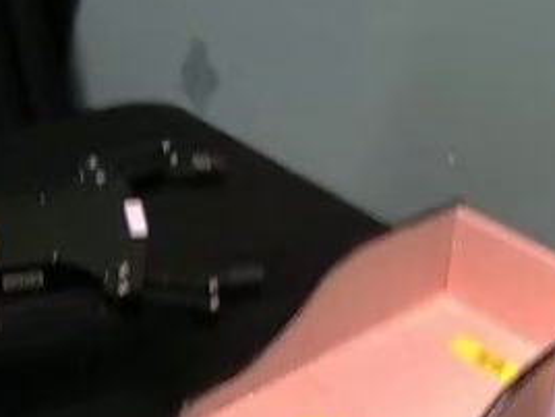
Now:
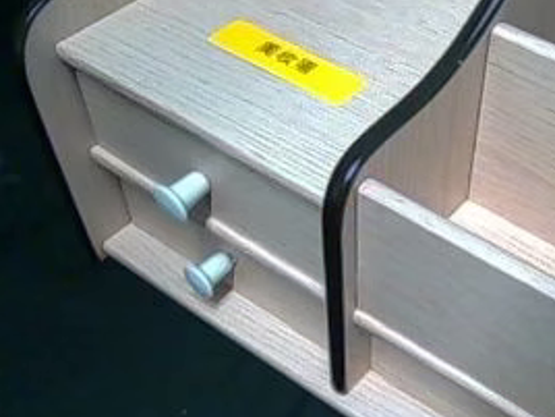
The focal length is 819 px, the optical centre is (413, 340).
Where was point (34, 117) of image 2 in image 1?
out of view
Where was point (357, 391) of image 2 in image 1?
out of view
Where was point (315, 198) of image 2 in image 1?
out of view
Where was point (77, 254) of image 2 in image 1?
out of view
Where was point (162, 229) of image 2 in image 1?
out of view
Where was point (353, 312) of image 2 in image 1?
out of view
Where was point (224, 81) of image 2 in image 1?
out of view
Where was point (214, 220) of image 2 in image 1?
out of view
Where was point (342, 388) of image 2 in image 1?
out of view
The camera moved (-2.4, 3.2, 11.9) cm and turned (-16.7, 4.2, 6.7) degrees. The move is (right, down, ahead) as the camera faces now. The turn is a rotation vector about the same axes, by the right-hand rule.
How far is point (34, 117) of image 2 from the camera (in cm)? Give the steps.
In image 1: out of view, so can't triangulate
Estimated depth ≈ 24.4 cm
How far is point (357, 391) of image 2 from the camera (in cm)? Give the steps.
In image 1: out of view, so can't triangulate
Estimated depth ≈ 26.0 cm
